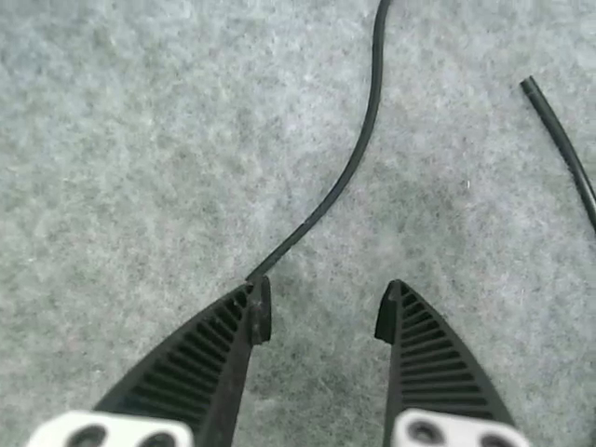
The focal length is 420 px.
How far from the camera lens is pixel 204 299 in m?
0.14

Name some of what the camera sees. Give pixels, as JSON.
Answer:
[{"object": "black cable", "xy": [354, 158]}]

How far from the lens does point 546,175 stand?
0.601 feet

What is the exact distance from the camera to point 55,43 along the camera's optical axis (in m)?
0.13

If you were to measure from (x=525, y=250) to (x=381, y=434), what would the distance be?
0.10 m

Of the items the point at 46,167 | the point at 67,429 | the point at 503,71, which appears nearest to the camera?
the point at 67,429

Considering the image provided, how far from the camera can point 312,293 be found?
14.8cm

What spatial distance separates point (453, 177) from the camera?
0.17 meters

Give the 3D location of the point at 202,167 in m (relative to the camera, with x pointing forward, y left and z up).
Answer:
(0.141, 0.035, 0.019)

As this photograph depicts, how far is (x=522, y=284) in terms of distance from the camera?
174 millimetres

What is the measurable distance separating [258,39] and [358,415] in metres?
0.14

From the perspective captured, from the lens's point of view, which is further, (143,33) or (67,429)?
(143,33)

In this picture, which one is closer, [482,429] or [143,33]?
[482,429]

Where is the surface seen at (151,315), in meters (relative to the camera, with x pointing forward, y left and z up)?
(0.133, 0.049, -0.029)

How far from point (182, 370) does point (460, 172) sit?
13.1cm

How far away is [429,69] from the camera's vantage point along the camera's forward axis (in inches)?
6.75

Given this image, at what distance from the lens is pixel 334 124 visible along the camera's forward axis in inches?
6.17

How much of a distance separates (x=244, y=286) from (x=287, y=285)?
0.094ft
